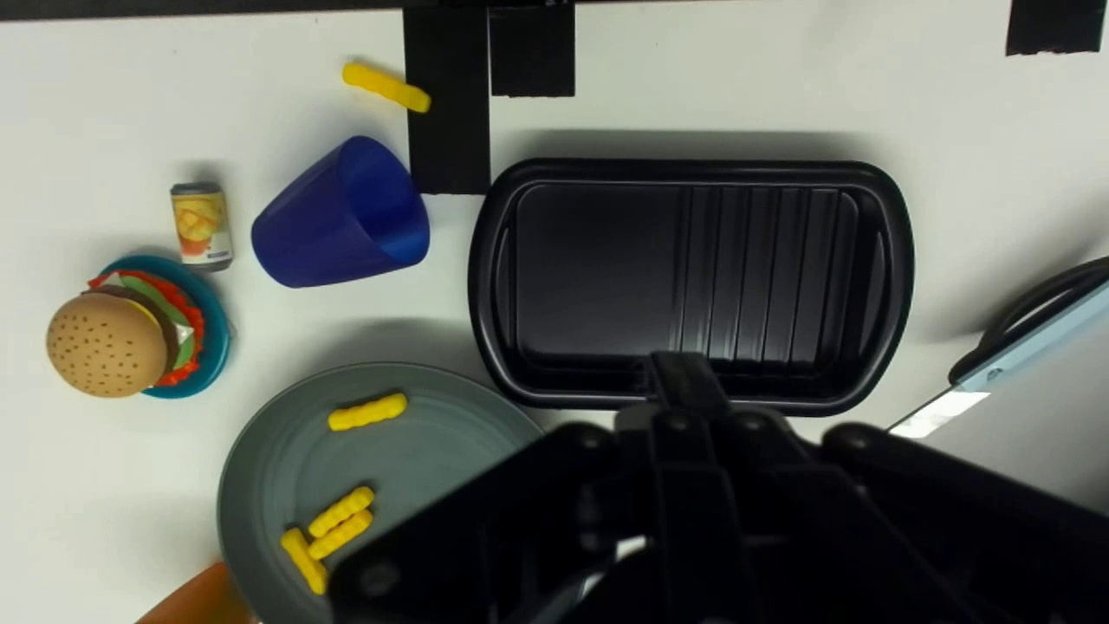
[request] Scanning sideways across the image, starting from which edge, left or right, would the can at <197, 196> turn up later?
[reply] Right.
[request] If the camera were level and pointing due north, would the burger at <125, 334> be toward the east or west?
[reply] West.
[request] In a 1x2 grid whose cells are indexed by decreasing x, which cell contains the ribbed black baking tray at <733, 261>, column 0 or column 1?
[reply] Column 0.
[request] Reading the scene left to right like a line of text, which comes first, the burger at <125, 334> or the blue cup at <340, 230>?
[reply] The burger.
